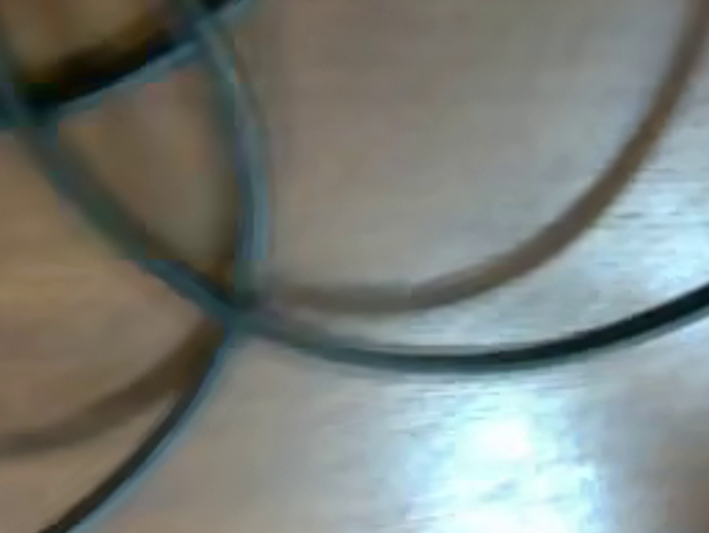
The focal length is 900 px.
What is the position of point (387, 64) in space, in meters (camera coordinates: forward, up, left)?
(0.164, 0.037, -0.006)

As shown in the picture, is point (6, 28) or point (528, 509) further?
point (528, 509)

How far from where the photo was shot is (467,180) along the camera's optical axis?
177 millimetres

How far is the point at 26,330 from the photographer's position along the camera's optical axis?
6.51 inches

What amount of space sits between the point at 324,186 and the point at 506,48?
0.043 m

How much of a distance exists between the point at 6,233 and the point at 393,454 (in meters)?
0.093

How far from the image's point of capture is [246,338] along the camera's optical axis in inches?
6.98

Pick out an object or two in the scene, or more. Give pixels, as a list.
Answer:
- blurred cables [227,144]

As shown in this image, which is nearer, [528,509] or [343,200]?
[343,200]

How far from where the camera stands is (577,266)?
0.625ft

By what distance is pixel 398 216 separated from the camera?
0.577 feet

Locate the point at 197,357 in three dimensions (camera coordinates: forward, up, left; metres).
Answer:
(0.176, -0.018, 0.031)

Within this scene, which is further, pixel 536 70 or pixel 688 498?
pixel 688 498

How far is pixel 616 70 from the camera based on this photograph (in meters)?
0.176

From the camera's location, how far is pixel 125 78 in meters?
0.151

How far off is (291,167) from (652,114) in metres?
0.074

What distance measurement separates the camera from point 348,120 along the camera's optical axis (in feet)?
0.544

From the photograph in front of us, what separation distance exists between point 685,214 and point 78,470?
0.137m
